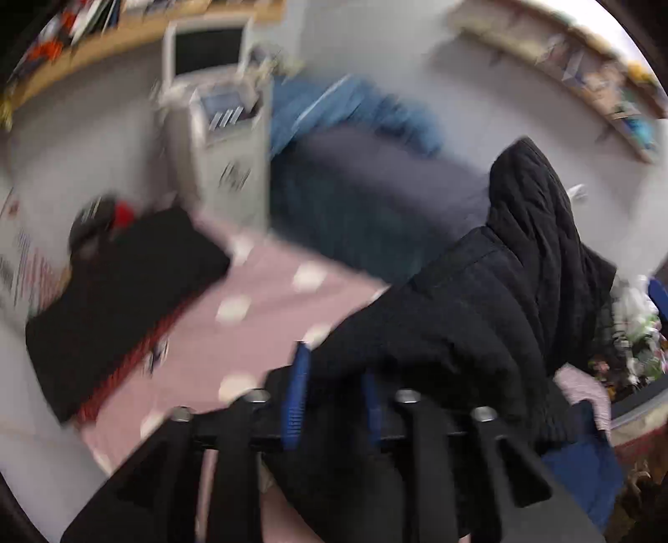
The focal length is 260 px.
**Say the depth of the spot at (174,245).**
About 50.8 centimeters.

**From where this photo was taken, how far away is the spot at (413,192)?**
About 97.9 centimeters.

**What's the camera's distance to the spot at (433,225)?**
About 88.8 centimeters.

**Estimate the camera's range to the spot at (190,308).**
About 51.1 centimeters.

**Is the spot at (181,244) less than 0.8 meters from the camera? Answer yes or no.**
Yes.

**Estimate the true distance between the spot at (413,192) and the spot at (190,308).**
About 90.7 centimeters.

